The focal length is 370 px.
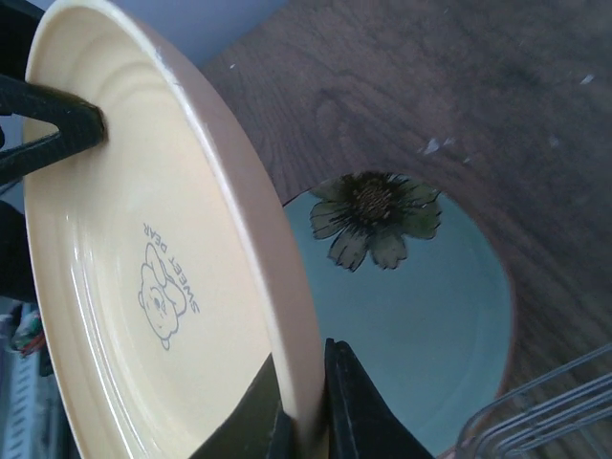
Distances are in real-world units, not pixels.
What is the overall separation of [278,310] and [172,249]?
0.275 ft

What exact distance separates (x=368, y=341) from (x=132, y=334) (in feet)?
0.474

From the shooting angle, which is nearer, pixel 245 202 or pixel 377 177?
pixel 245 202

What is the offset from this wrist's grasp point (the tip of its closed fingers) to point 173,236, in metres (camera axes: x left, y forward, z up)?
(0.048, 0.037, 0.032)

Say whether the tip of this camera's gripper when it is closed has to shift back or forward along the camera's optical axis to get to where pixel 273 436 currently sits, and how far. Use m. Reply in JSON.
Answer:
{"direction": "back", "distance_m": 0.041}

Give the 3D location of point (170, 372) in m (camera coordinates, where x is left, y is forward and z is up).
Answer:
(0.053, 0.148, -0.057)

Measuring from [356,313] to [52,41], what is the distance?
217 millimetres

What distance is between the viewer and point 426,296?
23.7cm

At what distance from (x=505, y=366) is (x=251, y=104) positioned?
14.92 inches

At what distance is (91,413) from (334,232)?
18.8 centimetres

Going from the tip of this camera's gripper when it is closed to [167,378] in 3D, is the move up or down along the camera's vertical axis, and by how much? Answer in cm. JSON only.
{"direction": "down", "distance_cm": 2.6}

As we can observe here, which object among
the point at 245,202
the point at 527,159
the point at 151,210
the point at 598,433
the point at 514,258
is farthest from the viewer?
the point at 527,159

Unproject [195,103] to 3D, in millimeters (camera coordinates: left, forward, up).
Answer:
(20, 70, 24)

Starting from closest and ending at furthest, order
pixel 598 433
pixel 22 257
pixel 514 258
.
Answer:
pixel 598 433 → pixel 514 258 → pixel 22 257

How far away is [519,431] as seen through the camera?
0.203 m

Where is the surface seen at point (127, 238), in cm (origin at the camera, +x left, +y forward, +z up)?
(7.6, 15.9, -0.4)

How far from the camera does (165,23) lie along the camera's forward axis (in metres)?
0.545

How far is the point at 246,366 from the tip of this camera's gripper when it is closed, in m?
0.026

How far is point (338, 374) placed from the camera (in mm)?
73

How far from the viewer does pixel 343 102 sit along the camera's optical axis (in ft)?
1.257

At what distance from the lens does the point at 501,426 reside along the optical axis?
207 millimetres

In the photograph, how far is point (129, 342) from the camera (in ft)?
0.557

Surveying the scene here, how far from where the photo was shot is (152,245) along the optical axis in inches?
5.69

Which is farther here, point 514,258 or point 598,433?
point 514,258

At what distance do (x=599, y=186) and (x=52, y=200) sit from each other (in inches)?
12.93

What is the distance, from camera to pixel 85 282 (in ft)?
0.613
